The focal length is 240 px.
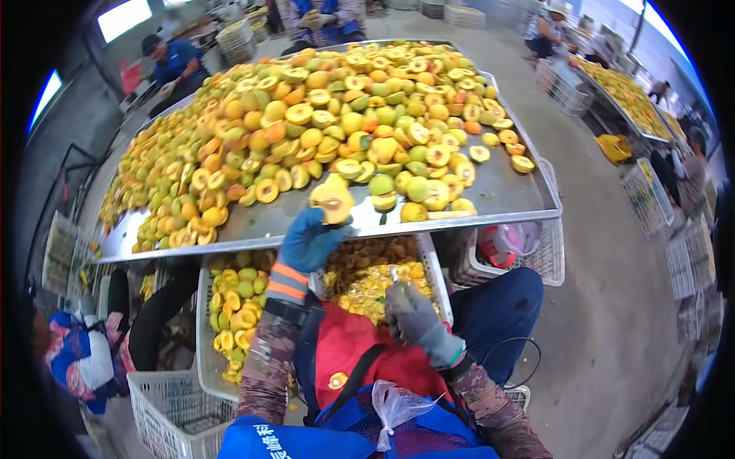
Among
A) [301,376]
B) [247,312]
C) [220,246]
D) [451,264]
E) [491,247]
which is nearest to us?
[301,376]

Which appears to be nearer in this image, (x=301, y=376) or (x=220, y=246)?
(x=301, y=376)

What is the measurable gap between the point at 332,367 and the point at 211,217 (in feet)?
1.601

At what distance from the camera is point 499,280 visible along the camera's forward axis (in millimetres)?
451

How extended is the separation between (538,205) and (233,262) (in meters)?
0.974

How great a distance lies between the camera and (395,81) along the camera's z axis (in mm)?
609

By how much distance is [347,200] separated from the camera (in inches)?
14.42

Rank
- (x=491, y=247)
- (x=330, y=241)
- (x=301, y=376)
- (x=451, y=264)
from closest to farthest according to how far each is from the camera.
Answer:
1. (x=330, y=241)
2. (x=301, y=376)
3. (x=491, y=247)
4. (x=451, y=264)

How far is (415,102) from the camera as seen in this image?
0.615 m

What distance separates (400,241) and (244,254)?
0.542m

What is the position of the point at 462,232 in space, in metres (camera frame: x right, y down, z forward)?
(0.260, -0.014, 0.666)

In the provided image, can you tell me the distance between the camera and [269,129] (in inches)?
19.25

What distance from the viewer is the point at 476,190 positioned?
22.54 inches

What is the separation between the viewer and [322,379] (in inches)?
16.51

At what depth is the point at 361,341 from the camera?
497 mm

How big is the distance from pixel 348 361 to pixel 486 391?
28.8 cm

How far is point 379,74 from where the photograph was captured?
0.645 metres

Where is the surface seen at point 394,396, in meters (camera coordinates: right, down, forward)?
(0.024, 0.193, 0.239)

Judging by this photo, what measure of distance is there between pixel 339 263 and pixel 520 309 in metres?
0.585

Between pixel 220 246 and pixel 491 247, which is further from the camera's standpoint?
pixel 491 247

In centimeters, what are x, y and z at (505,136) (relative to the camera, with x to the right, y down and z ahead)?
(40.8, -31.7, 60.6)

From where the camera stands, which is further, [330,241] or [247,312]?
[247,312]

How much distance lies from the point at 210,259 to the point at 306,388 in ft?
1.905
